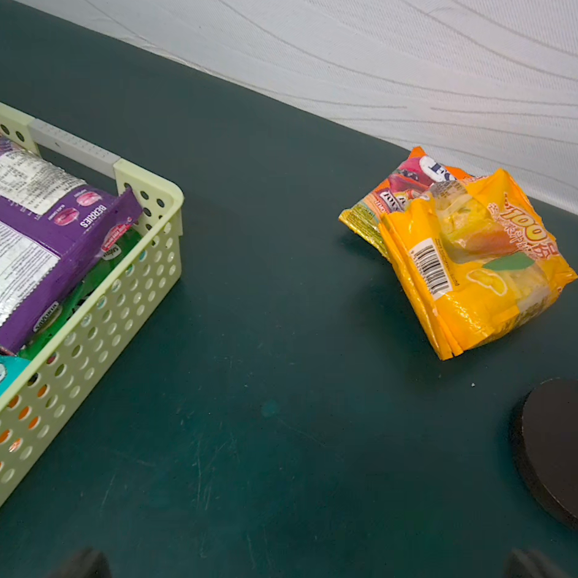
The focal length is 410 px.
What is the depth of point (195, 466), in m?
0.302
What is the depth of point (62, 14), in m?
0.598
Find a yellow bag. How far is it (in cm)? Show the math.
Pixel: (480, 265)
Edges: (431, 187), (515, 327)
Apparent size = √((515 − 431)² + (327 − 187)²) = 163 px
True size ≈ 14.8 cm
Distance from the camera = focal length × true size / apparent size = 410 × 14.8 / 163 = 37.2 cm
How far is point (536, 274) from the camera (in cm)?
37.8
